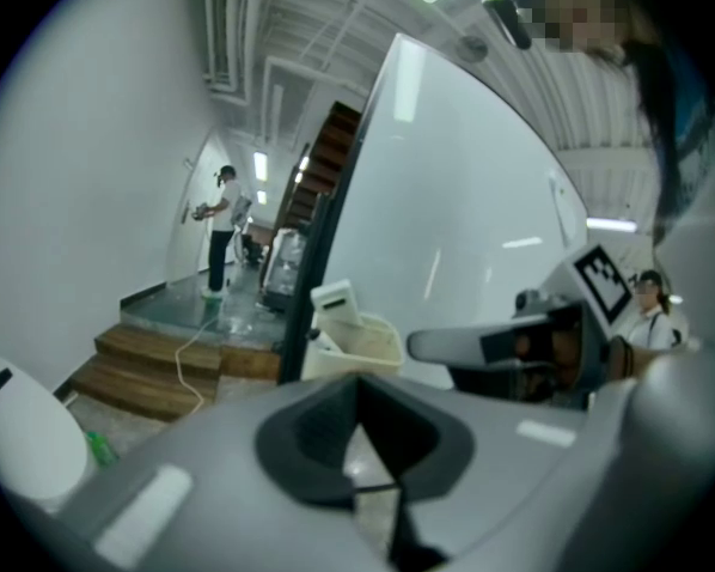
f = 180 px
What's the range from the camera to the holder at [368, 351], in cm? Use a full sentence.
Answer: By my estimate, the holder at [368, 351] is 25 cm from the camera.
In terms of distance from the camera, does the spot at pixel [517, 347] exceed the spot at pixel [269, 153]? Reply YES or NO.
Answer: NO
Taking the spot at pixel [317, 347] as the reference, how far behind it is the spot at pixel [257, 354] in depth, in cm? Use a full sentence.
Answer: The spot at pixel [257, 354] is farther from the camera than the spot at pixel [317, 347] by 105 cm.
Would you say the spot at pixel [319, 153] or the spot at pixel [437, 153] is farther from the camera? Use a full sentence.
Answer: Of the spot at pixel [319, 153] and the spot at pixel [437, 153], the more remote from the camera is the spot at pixel [319, 153].
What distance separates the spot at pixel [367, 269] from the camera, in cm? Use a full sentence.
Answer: The z-distance from the camera to the spot at pixel [367, 269] is 29 cm.
